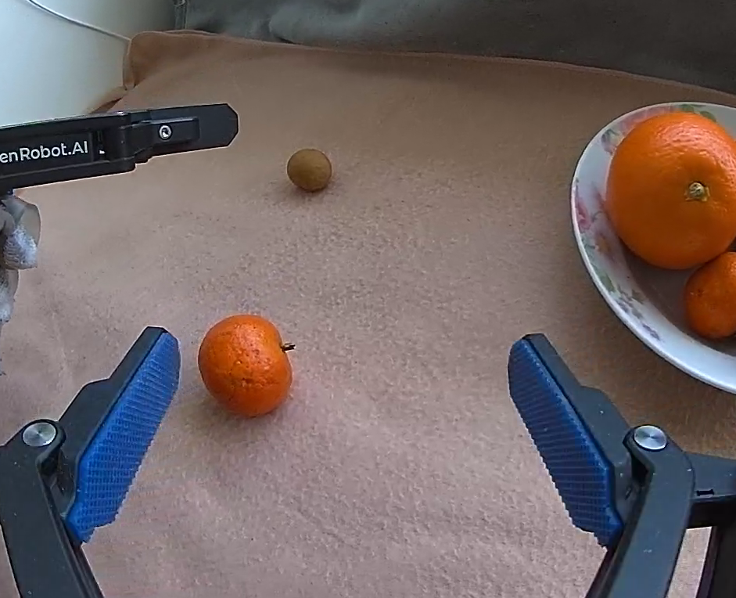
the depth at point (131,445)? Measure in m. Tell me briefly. Measured from the camera, point (131,445) is 0.09 metres away.
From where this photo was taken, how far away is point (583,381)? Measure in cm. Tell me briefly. The depth of point (583,381) is 18 centimetres.
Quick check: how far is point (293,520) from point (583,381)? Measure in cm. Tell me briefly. Between point (293,520) and point (583,381), the distance is 12 centimetres.
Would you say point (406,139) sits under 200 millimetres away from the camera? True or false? false
